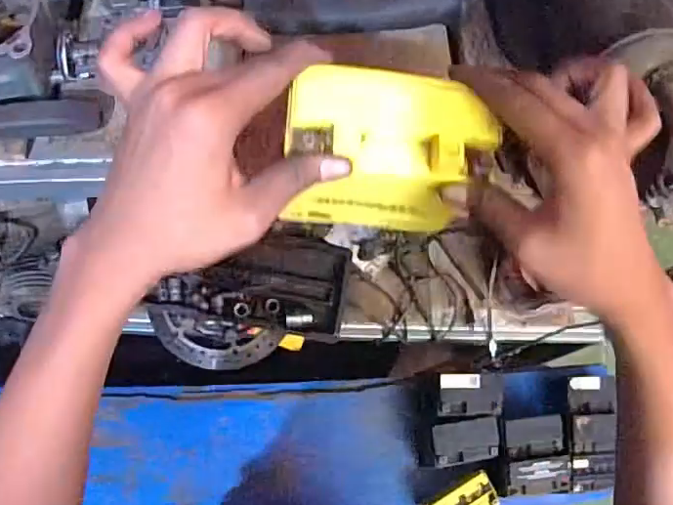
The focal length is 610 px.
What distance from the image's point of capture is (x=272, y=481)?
0.93m

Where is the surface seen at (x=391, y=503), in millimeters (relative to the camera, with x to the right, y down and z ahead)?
(99, 432, 978)

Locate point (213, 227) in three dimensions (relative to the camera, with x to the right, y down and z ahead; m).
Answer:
(-0.059, -0.012, 0.287)

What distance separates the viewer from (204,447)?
91.4 centimetres

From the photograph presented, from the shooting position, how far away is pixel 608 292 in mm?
291

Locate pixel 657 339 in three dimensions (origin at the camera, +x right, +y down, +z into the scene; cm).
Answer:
(17.6, 4.4, 29.5)

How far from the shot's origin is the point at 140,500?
897mm

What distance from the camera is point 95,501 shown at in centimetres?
90.7

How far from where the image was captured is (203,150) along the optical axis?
10.79 inches

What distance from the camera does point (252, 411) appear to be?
939mm

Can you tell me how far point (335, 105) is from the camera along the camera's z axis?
0.31 meters

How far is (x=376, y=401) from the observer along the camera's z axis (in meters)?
0.99

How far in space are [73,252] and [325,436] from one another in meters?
0.73
